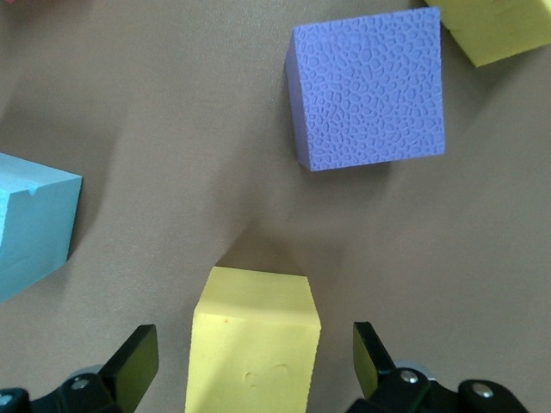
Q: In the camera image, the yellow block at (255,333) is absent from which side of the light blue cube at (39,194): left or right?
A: left
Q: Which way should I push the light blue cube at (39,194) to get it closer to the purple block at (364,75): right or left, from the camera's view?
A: right
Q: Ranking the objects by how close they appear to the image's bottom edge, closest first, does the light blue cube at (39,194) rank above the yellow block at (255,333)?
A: no
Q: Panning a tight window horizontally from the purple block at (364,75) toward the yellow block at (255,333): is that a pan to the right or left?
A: left
